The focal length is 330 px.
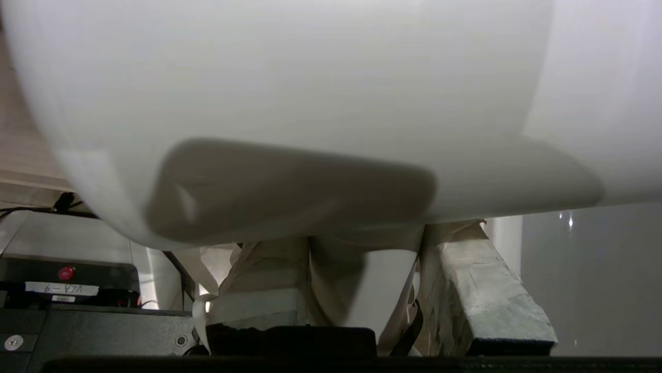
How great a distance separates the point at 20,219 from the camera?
0.644 meters

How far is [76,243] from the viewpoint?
2.160 ft

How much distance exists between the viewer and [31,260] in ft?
2.012

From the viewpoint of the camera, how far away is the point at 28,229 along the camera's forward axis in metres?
0.640

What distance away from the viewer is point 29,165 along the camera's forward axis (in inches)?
26.07

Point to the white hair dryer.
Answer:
[311,78]

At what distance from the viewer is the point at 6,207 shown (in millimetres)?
664
